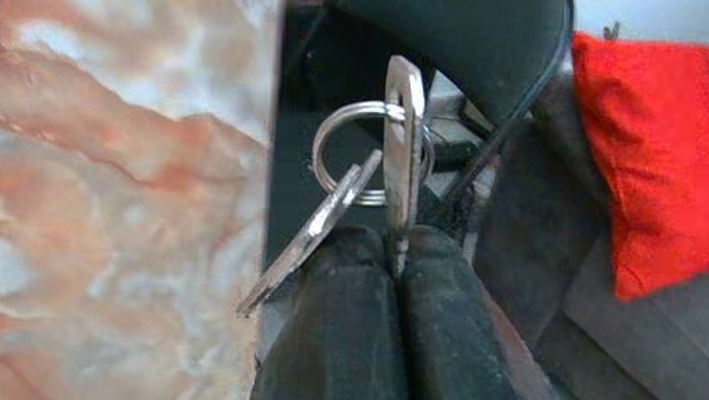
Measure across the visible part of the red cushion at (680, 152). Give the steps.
True size ≈ 30.9 cm
Opposite edges: (659, 43), (704, 270)
Size in the image = √((704 − 659)² + (270 − 43)²) = 231 px
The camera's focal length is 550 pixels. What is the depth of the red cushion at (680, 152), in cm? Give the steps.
Depth = focal length × true size ÷ size in the image = 550 × 30.9 ÷ 231 = 73.6 cm
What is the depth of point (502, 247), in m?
0.936
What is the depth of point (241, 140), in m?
0.327
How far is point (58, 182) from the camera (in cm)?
26.5
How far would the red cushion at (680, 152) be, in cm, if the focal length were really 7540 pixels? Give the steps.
Depth = focal length × true size ÷ size in the image = 7540 × 30.9 ÷ 231 = 1008.6 cm
